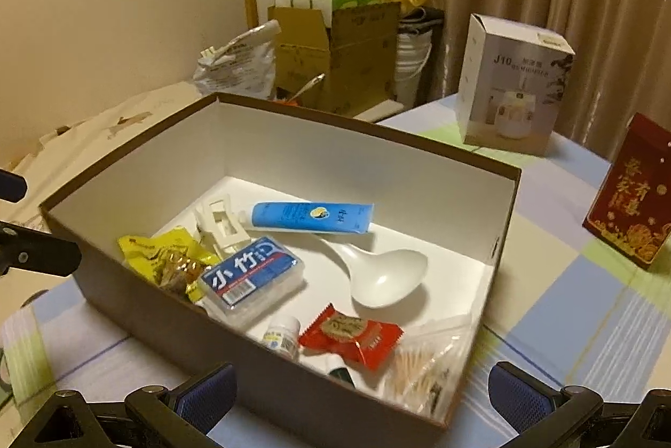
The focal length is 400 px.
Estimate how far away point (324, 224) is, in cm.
37.6
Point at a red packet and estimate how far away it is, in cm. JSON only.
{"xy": [352, 335], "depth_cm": 29.5}
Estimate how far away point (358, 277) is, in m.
0.364
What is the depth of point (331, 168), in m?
0.407
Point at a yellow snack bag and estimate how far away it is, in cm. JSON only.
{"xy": [168, 257], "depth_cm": 35.2}
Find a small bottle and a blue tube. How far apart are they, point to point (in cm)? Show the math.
Small bottle: at (283, 335), depth ≈ 29.8 cm
Blue tube: at (312, 217), depth ≈ 38.2 cm
Gap across the image ≈ 10.1 cm
Depth gap = 38.2 - 29.8 = 8.4 cm
Distance = sqrt(gap across the image^2 + depth gap^2) = sqrt(10.1^2 + 8.4^2) = 13.1 cm
